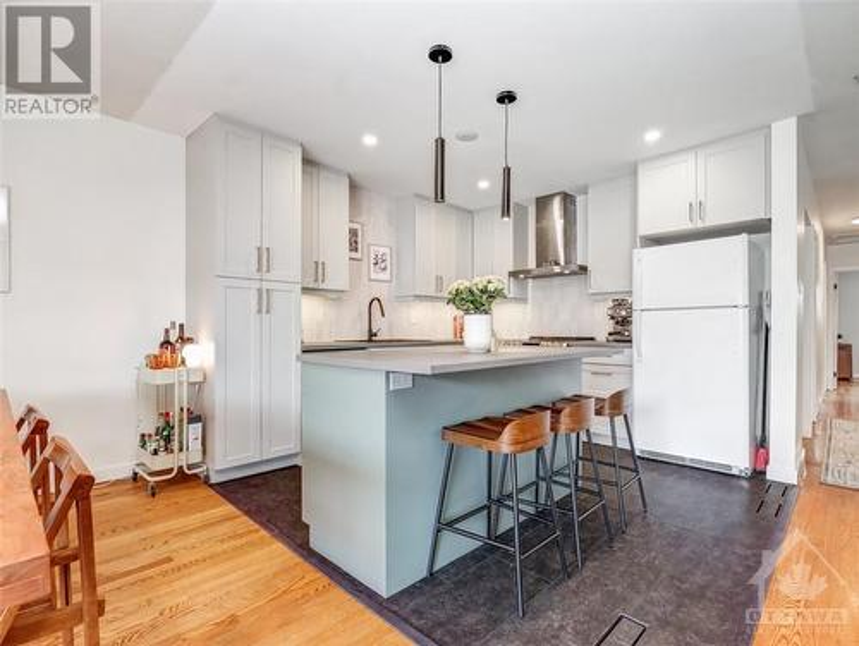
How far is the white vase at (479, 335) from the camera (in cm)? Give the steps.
Opposite edges: (477, 313), (477, 352)
True size ≈ 19.9 cm
Size in the image = 352 - 313 = 39 px
Focal length ≈ 450 px
Depth = focal length * true size / size in the image = 450 * 19.9 / 39 = 229.6 cm
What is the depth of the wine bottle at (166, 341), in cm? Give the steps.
Opposite edges: (166, 327), (166, 352)
True size ≈ 17.4 cm
Size in the image = 352 - 327 = 25 px
Depth = focal length * true size / size in the image = 450 * 17.4 / 25 = 313.2 cm
